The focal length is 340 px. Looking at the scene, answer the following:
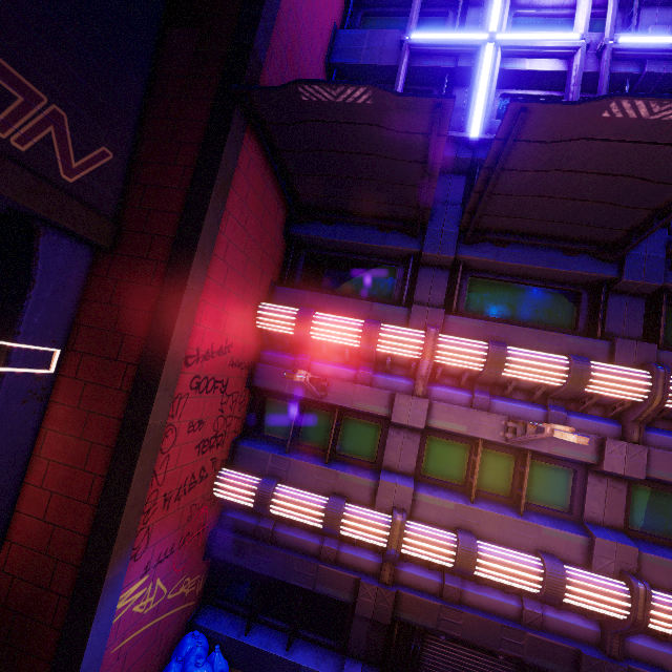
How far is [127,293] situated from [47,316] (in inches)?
52.3

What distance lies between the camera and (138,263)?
21.3 ft

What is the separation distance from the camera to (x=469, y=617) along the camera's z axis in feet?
26.1

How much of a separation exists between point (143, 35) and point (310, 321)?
697 cm

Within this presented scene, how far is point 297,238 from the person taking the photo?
10.4 metres

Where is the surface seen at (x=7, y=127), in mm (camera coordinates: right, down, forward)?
(-4650, -2954, 4762)

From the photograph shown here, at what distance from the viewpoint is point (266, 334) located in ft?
32.5

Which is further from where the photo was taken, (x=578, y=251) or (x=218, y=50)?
(x=578, y=251)

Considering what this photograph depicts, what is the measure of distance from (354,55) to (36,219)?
34.8 feet

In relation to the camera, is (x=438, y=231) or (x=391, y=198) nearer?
(x=391, y=198)

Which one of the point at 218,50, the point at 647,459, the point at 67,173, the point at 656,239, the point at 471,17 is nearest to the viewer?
the point at 67,173

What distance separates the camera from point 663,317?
844 centimetres

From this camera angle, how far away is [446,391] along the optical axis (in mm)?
9117

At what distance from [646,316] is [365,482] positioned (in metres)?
8.58

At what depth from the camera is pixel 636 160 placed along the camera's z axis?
6.02 m

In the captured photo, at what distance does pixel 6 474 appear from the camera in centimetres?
583

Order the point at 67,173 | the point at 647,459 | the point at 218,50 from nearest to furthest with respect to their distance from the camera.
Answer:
1. the point at 67,173
2. the point at 218,50
3. the point at 647,459

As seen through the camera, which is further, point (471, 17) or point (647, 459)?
point (471, 17)

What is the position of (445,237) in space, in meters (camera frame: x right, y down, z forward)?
(3.06, -2.74, 9.37)

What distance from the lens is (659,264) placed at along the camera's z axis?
8398mm

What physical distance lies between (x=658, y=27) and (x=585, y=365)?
9925 mm

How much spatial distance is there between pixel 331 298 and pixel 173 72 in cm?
616

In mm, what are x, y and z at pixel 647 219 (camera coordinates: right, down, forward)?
(6942, -2587, 7492)
